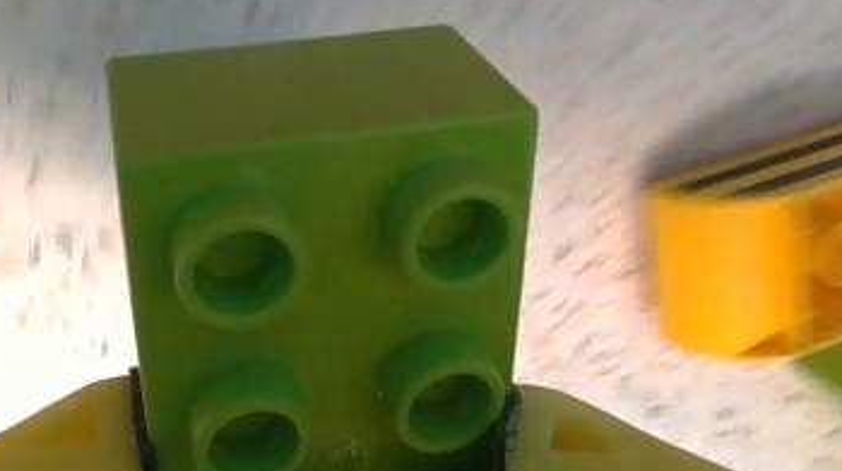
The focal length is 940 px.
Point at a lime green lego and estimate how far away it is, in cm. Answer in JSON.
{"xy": [325, 193], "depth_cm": 7.1}
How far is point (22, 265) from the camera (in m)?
0.143
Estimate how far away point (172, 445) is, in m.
0.078
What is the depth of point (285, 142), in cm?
6.9
